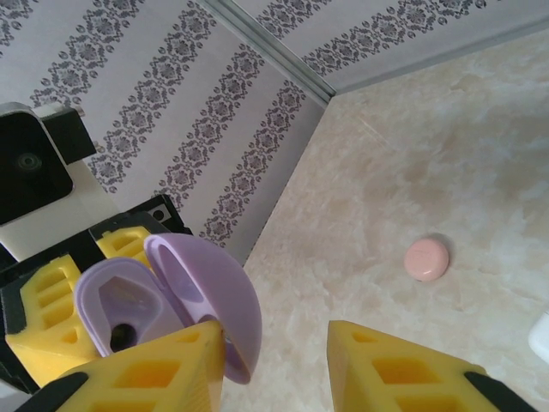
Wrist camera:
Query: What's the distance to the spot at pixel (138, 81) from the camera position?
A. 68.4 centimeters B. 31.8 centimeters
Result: A
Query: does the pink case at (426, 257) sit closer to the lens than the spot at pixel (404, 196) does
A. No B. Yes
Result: B
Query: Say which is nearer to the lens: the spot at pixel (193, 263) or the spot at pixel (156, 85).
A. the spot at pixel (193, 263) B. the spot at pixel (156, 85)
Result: A
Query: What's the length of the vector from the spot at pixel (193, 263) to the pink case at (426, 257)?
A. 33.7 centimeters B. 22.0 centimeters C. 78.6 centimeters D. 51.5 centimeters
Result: A
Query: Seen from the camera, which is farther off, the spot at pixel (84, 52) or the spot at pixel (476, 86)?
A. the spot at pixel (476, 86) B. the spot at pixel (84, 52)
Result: B
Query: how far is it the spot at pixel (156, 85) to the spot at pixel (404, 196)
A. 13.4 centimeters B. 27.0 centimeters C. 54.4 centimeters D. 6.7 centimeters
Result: C
